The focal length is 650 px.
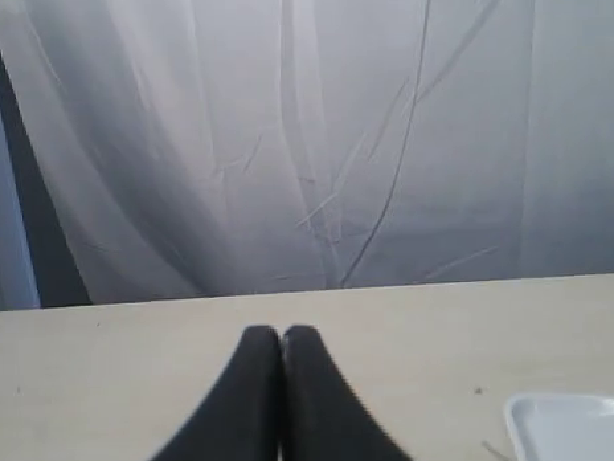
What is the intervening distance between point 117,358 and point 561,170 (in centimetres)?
60.5

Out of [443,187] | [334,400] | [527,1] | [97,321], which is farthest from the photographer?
[443,187]

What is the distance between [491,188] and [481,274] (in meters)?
0.129

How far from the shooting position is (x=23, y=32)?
2.651 ft

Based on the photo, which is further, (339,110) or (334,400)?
(339,110)

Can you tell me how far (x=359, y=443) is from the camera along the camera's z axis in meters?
0.080

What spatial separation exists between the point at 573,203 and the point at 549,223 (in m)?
0.040

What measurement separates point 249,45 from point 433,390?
458 millimetres

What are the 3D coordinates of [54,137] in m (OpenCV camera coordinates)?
(-0.349, -0.129, 0.884)

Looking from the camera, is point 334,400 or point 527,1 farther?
point 527,1

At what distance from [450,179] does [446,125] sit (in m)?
0.075

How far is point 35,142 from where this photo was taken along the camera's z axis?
89.4 cm

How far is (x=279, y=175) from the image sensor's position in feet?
2.841

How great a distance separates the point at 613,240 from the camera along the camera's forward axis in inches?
36.10

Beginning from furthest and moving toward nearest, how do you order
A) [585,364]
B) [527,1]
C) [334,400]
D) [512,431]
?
[527,1] > [585,364] > [512,431] > [334,400]

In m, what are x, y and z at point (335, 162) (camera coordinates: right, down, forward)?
(0.038, -0.090, 0.858)

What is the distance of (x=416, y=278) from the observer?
0.932 metres

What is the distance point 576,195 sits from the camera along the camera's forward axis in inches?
34.98

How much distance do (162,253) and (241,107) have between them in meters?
0.258

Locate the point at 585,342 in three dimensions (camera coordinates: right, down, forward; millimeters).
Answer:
(268, 107, 655)

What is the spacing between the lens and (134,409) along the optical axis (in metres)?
0.567

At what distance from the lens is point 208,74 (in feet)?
2.654

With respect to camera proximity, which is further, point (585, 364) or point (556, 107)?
point (556, 107)
